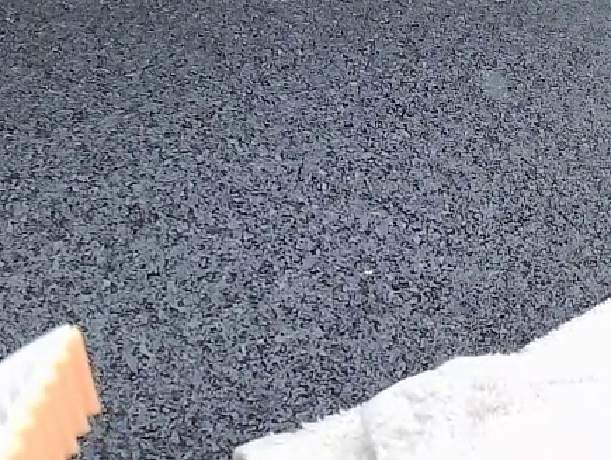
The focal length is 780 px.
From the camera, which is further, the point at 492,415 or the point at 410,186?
the point at 410,186

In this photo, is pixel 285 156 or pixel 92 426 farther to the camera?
pixel 285 156

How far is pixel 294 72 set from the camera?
0.866 feet

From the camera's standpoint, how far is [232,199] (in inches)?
9.10

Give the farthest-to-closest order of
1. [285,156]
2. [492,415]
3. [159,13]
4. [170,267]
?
[159,13] → [285,156] → [170,267] → [492,415]

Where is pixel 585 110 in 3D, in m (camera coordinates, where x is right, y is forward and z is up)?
(0.111, 0.292, 0.048)

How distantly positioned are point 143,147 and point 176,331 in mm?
62

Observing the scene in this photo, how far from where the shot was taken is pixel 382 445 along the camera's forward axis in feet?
0.510

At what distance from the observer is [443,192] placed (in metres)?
0.252

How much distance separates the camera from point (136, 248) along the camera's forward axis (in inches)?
8.48

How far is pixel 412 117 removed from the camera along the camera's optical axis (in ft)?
0.872

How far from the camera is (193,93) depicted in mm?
249

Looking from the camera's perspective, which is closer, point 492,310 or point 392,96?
point 492,310

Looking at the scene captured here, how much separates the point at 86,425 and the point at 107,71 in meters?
0.164

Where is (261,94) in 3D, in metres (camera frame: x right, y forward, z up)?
(-0.015, 0.255, 0.045)

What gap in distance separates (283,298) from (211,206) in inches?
1.40

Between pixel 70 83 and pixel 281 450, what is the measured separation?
0.142 metres

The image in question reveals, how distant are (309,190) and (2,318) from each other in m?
0.103

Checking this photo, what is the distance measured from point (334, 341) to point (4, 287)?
3.76 inches

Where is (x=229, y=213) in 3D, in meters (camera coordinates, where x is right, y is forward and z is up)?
(-0.023, 0.229, 0.005)

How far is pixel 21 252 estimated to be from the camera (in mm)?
206

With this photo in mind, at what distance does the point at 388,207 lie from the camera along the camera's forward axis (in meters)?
0.243

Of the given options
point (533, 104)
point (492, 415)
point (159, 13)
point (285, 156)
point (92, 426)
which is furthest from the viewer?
point (533, 104)
